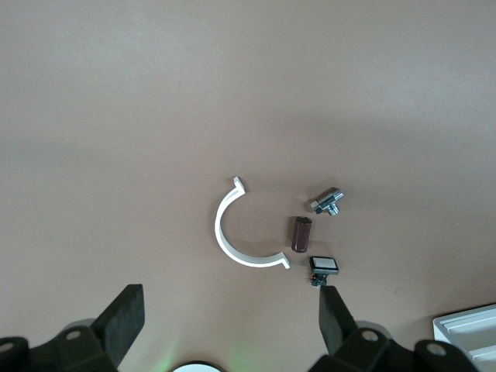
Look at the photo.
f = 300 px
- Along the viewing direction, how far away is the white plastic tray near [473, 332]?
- approximately 617 mm
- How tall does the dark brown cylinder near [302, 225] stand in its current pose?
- approximately 23 mm
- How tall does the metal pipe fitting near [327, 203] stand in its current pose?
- approximately 21 mm
